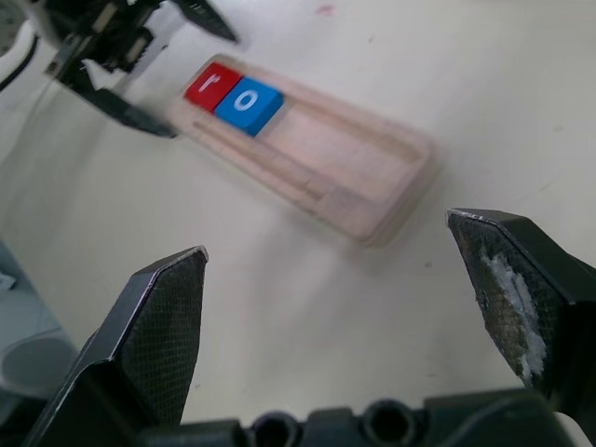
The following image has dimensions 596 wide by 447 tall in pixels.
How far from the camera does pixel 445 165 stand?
0.165 metres

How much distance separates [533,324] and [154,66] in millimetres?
272

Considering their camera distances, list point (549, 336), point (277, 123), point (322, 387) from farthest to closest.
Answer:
point (277, 123)
point (322, 387)
point (549, 336)

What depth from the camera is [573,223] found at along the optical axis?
0.459 ft

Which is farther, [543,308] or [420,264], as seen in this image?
[420,264]

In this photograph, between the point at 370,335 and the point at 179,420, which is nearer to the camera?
the point at 179,420

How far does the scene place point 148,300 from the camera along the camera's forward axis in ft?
0.231

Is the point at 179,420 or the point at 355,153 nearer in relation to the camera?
the point at 179,420

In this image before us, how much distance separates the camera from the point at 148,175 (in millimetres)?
218

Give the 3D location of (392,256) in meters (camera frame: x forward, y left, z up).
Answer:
(0.156, -0.042, -0.014)

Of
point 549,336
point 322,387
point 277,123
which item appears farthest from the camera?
point 277,123

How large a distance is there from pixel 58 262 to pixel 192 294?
168 millimetres

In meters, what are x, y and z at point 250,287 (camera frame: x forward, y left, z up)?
(0.172, 0.020, -0.030)

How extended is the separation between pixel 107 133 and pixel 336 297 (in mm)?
190

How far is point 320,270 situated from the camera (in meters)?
0.165

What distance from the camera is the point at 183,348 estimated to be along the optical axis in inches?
3.19

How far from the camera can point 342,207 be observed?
16.9 cm

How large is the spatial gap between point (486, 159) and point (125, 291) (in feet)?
0.500

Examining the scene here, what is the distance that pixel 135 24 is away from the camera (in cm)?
24.4

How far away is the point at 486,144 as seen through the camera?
163 millimetres

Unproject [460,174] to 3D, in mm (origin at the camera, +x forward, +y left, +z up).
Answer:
(161, -73, 21)
